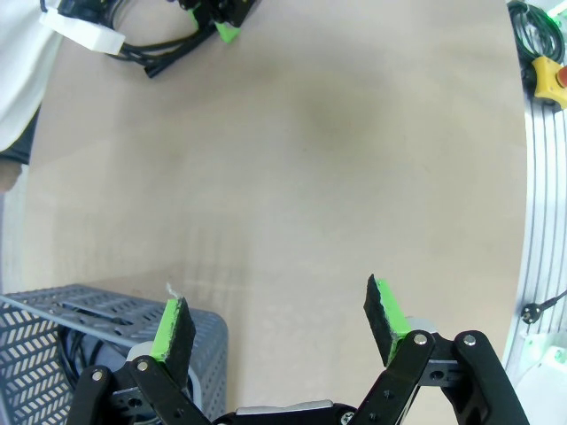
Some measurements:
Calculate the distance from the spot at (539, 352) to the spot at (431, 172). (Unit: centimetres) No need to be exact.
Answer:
approx. 43 centimetres
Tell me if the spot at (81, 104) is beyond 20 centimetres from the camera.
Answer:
yes
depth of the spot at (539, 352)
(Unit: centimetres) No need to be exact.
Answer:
approx. 40 centimetres
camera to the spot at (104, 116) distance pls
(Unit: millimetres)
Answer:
approx. 312 millimetres
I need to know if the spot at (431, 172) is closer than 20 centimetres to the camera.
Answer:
no
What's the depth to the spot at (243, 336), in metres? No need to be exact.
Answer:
approx. 0.30 metres
